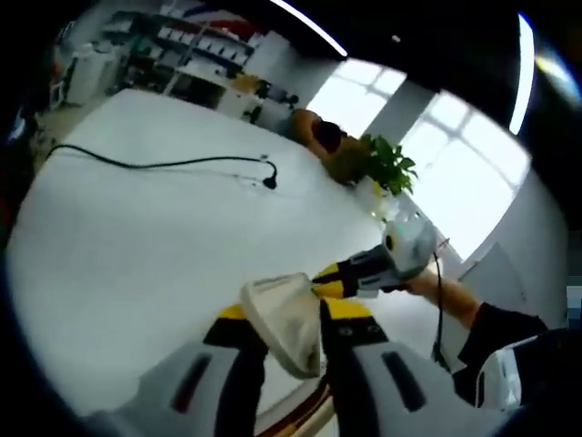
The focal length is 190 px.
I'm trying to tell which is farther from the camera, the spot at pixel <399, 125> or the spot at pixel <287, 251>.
The spot at pixel <399, 125>.

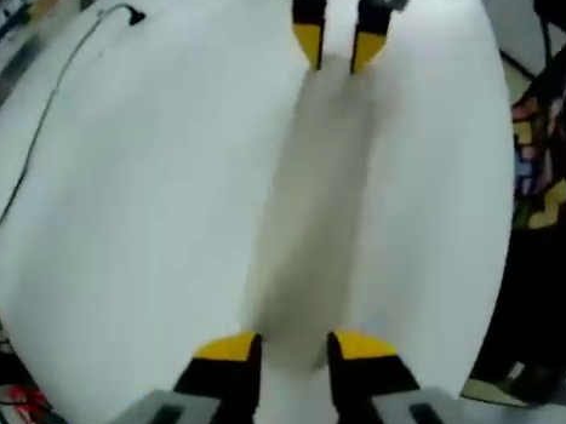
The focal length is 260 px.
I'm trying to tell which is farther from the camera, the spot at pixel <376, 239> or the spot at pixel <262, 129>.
The spot at pixel <262, 129>.

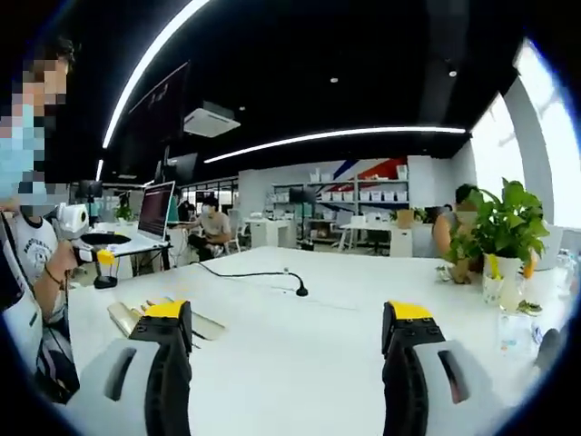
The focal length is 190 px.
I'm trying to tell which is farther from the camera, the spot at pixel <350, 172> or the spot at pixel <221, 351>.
The spot at pixel <350, 172>.

